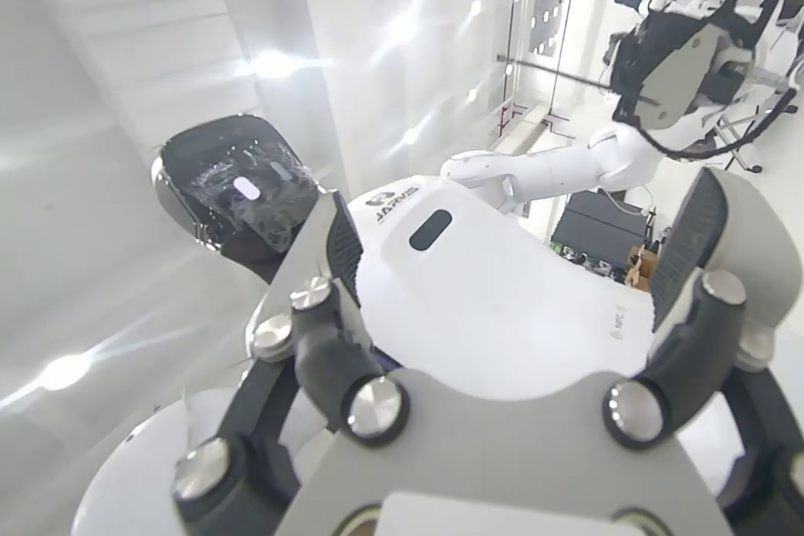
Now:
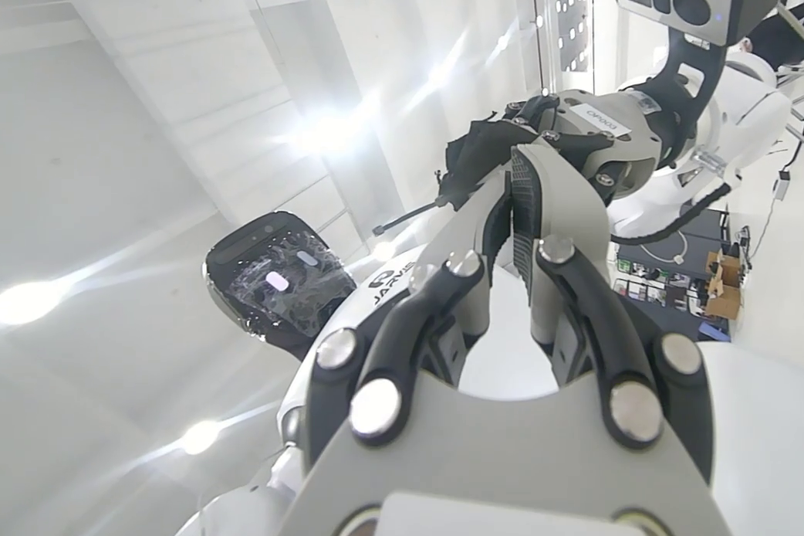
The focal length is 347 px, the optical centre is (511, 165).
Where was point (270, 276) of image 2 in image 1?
[238, 182]
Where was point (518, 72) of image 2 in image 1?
[486, 42]
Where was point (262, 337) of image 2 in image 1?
[217, 247]
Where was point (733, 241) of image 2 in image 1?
[655, 239]
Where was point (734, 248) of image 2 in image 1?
[654, 245]
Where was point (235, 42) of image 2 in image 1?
out of view
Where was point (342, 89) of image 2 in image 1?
[292, 16]
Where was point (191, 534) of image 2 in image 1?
[163, 430]
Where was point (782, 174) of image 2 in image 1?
hidden
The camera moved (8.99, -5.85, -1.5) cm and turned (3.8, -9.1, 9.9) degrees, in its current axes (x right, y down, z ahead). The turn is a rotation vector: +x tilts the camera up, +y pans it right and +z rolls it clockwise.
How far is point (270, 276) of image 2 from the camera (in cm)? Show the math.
Same point in image 1: (238, 182)
Lens distortion: small
With the camera's turn undone = (238, 182) rotated by (-3.8, 9.1, -9.9) degrees = (324, 240)
Shift in x = 324 − 270 = 54 px
Pixels from centre = 324 − 511 = -187 px
Depth = (focal length × move right − pixels from centre × move ahead) / shift = (347 × 8.99 − (-187) × (-1.5)) / 54 = (3119.53 − 280.5) / 54 = 2839.03 / 54 = 52.6 cm
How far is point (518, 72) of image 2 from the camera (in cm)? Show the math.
Same point in image 1: (486, 42)
Lens distortion: small
With the camera's turn undone = (486, 42) rotated by (-3.8, 9.1, -9.9) degrees = (523, 69)
Shift in x = 523 − 518 = 5 px, too small to triangulate
Depth by eye ≈ 774.5 cm
